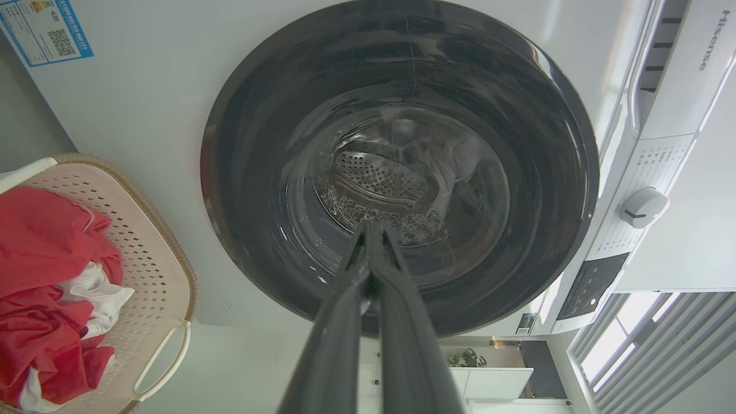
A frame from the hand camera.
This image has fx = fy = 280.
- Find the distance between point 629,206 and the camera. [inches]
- 14.1 in
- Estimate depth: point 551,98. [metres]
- 0.265 m
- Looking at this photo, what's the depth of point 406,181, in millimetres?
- 398 mm
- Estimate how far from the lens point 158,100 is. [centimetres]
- 33.2 cm
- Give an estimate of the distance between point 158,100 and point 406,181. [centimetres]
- 33.1 cm
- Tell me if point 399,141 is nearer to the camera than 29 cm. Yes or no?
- no
